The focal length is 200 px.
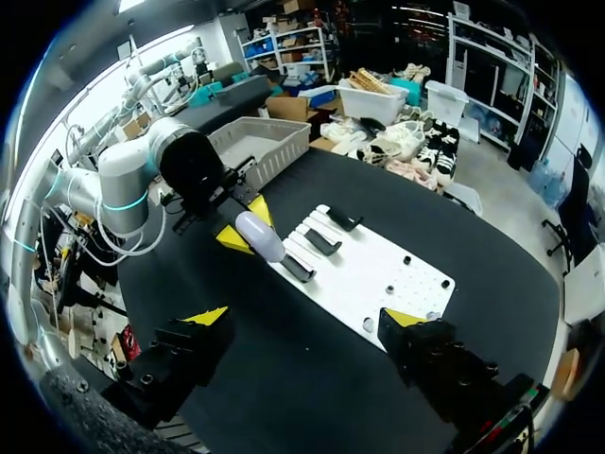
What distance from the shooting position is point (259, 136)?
64.7 cm

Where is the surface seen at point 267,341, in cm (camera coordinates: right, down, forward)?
(-6.2, 16.3, 27.6)

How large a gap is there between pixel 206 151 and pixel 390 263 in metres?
0.312

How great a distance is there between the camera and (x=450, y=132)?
0.822 meters

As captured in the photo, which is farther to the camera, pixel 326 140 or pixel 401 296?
pixel 326 140

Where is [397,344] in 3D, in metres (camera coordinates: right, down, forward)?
(0.041, 0.049, 0.075)

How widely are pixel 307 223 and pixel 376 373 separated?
11.25 inches

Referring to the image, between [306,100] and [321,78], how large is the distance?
224.3 centimetres

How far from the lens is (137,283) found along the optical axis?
0.380 meters

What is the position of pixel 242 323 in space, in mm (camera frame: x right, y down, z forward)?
(-107, 142, 298)

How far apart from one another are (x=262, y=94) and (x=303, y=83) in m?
2.170

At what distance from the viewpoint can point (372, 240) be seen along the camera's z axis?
13.19 inches

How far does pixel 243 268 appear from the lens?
35.7 centimetres

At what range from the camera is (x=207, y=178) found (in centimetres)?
21.9

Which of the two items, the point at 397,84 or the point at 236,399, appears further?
the point at 397,84

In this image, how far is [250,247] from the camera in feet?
0.598

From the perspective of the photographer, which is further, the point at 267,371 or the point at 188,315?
the point at 188,315

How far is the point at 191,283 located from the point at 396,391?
41.7 centimetres

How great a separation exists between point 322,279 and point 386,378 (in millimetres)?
188

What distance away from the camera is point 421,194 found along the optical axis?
15.26 inches

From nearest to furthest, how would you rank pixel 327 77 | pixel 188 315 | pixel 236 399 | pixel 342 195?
pixel 236 399 → pixel 188 315 → pixel 342 195 → pixel 327 77

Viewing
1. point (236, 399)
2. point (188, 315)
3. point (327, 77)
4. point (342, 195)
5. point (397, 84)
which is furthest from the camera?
point (327, 77)

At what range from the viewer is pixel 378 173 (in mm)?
442
